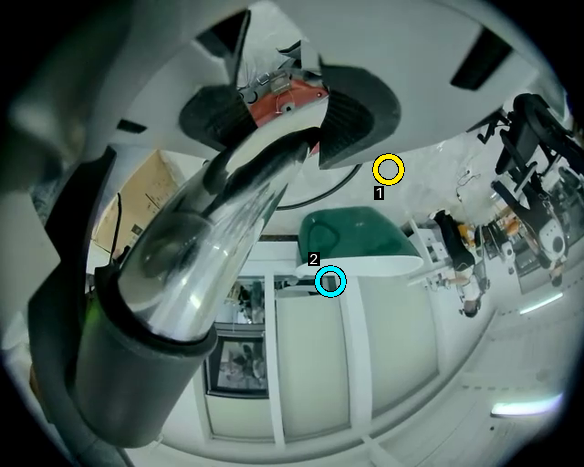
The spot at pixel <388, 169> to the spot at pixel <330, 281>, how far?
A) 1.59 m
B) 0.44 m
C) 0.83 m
A) 1.59 m
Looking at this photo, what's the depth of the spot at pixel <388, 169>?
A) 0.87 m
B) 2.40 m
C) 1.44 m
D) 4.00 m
A) 0.87 m
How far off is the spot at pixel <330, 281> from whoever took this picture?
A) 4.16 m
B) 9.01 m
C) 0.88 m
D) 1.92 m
D) 1.92 m
